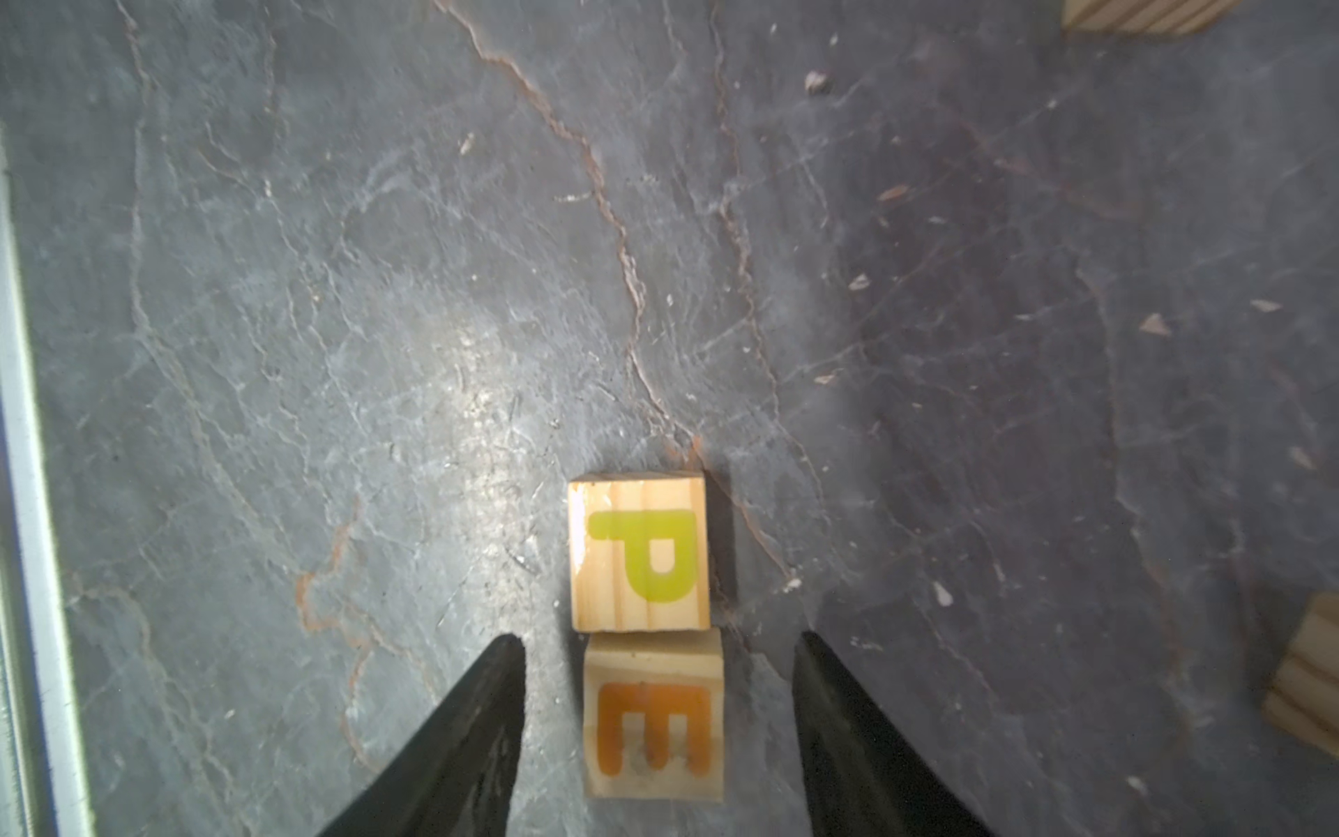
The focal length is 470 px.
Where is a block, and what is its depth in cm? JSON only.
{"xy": [634, 515], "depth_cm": 10.0}
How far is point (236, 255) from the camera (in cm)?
12.1
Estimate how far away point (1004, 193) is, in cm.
11.1
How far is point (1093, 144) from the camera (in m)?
0.110
